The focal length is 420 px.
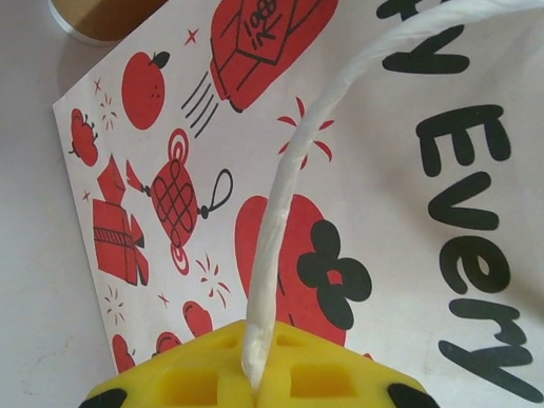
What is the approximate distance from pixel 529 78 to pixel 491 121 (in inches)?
0.53

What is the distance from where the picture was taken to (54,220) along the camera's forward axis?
0.856 feet

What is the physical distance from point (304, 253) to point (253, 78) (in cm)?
7.2

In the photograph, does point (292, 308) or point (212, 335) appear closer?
point (212, 335)

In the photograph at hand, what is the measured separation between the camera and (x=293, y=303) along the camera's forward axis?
160mm

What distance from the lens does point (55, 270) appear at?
0.839 feet

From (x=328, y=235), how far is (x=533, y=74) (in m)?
0.078

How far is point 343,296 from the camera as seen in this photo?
14.9 centimetres

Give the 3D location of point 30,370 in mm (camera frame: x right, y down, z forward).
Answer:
(-141, 97, 236)

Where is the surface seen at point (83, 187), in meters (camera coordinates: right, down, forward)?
(-0.119, -0.011, 0.255)

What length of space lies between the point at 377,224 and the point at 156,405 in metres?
0.096

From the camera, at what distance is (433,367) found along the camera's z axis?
0.431 ft

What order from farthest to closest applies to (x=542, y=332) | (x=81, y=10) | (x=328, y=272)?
(x=81, y=10)
(x=328, y=272)
(x=542, y=332)

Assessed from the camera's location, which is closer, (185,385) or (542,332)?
(185,385)

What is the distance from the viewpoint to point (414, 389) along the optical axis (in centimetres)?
6.6

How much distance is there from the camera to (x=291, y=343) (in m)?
0.083

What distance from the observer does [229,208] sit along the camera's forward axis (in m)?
0.182

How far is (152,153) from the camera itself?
8.41 inches

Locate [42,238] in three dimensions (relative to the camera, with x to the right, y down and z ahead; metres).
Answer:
(-0.145, 0.022, 0.254)

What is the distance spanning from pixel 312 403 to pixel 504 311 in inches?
3.06

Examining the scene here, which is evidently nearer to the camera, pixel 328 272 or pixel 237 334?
pixel 237 334

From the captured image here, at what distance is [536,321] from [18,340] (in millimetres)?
253

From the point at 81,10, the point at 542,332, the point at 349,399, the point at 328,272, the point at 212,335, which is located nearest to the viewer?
the point at 349,399
